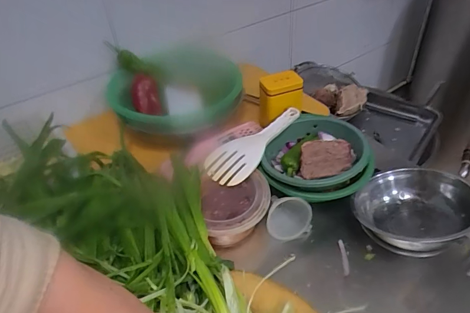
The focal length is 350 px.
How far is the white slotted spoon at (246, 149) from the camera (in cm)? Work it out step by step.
Opposite edges: (204, 168), (300, 114)
Physical size across the line of sight ~ 22.1 cm
Size in the image = sqrt((300 - 204)**2 + (168 - 114)**2) = 110 px
Distance = focal length * physical size / size in the image = 350 * 22.1 / 110 = 70.3 cm
